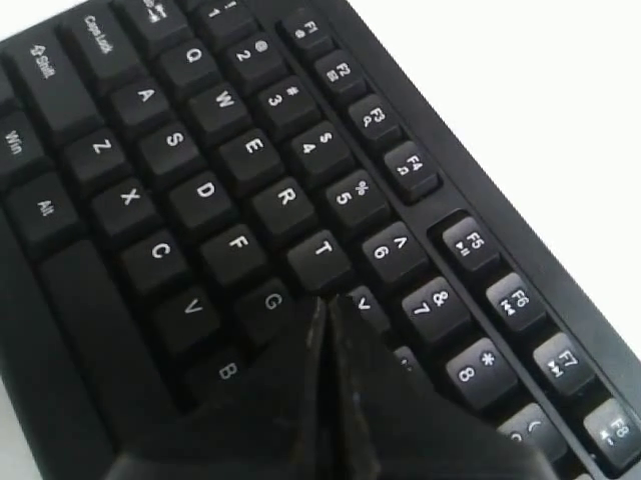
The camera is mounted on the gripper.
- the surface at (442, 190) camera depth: 14.4 cm.
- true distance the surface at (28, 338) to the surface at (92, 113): 6.6 cm.
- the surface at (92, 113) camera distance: 14.8 cm.
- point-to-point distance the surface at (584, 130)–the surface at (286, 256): 11.6 cm.
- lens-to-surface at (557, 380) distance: 12.4 cm.
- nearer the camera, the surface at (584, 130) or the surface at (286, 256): The surface at (286, 256).
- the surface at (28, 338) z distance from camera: 13.1 cm.
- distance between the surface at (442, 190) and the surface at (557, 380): 5.8 cm.
